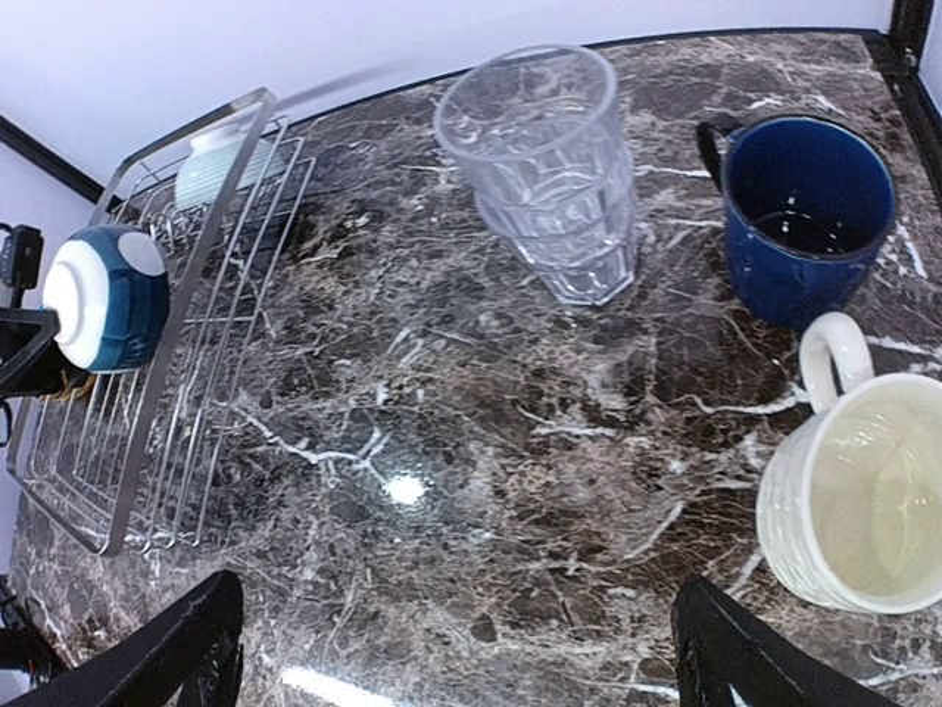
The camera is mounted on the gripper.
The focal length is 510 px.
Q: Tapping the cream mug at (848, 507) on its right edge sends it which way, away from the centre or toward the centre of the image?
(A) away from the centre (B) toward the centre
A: B
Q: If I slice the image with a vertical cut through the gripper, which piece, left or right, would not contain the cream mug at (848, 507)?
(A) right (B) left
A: B
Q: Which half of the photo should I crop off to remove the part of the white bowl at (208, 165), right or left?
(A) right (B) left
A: B
